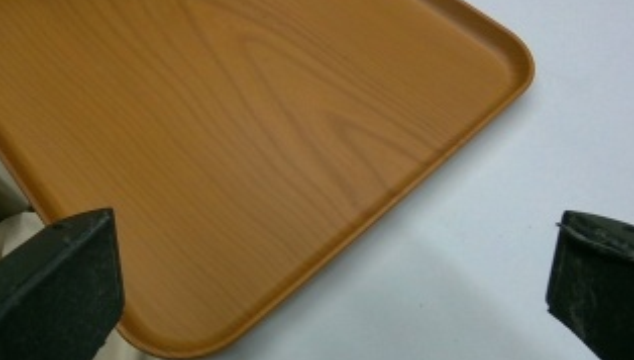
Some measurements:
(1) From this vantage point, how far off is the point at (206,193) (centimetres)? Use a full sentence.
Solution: In camera coordinates, the point at (206,193) has a depth of 21.0 cm.
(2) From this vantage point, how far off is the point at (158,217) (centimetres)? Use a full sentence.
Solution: In camera coordinates, the point at (158,217) has a depth of 20.1 cm.
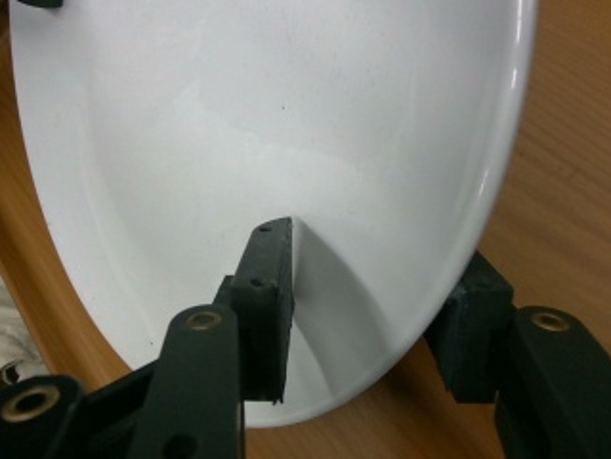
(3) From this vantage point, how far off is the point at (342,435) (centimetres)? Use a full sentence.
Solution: In camera coordinates, the point at (342,435) has a depth of 12.9 cm.
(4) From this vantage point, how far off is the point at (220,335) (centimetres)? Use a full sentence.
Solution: In camera coordinates, the point at (220,335) has a depth of 6.5 cm.
